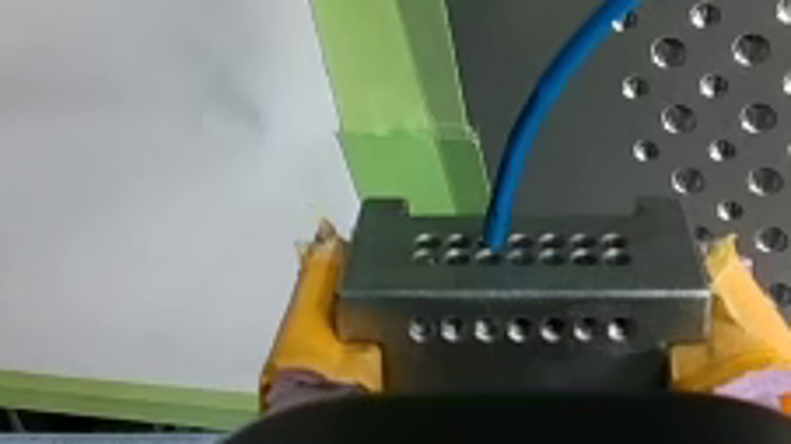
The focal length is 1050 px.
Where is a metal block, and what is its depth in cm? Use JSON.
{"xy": [561, 309], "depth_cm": 12.0}
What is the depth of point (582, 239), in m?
0.13
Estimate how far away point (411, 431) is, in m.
0.08
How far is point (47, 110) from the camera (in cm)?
34.9
